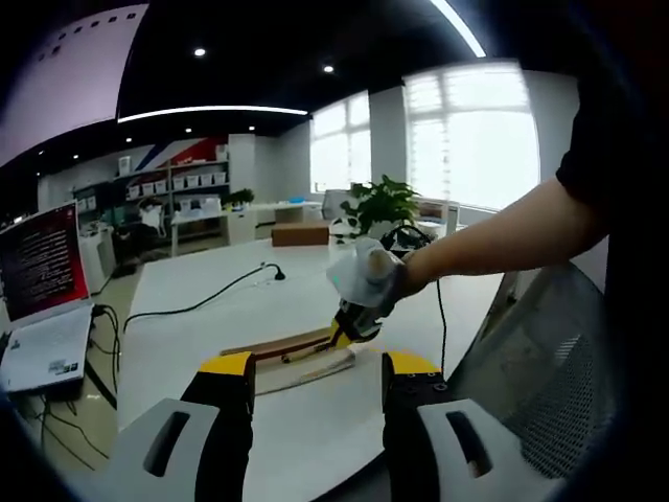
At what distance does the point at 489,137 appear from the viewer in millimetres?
1571

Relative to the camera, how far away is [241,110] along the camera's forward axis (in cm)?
397.6

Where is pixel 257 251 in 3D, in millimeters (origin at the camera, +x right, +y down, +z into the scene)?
(-333, -5, 1053)

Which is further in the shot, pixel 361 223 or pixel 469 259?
pixel 361 223

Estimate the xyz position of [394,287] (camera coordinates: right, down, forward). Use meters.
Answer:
(0.083, 0.042, 0.255)

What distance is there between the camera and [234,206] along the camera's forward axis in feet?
10.49

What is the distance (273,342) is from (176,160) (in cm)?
581.5

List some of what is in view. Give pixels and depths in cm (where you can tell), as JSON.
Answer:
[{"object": "utensil", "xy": [304, 352], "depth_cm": 39.2}, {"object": "laptop", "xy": [45, 304]}, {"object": "case", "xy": [274, 346], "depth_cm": 39.2}, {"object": "potted plant", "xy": [387, 199], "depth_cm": 109.2}]

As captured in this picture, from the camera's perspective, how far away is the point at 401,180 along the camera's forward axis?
103.20 inches

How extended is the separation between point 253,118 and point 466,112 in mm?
4719

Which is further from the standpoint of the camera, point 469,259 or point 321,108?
point 321,108

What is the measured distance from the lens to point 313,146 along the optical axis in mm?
4111

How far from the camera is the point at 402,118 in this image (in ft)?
7.66

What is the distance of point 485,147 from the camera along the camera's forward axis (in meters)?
1.65

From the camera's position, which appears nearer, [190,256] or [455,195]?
[190,256]

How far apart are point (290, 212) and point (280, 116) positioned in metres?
2.85

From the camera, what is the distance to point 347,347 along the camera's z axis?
16.22 inches

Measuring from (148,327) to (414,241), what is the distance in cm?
114.2
